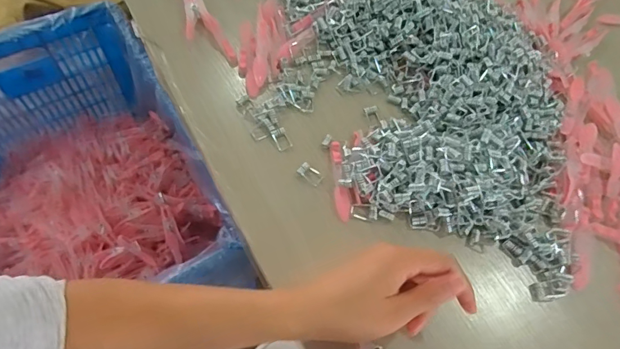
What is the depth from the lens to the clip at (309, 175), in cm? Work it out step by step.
Edges: (299, 166), (320, 183)
Real size parallel to the image plane ≈ 2.5 cm
Size in pixels = √((320 − 299)² + (183 − 166)²) = 27 px
Focal length ≈ 430 px
Distance from the camera = focal length × real size / size in pixels = 430 × 2.5 / 27 = 39.8 cm
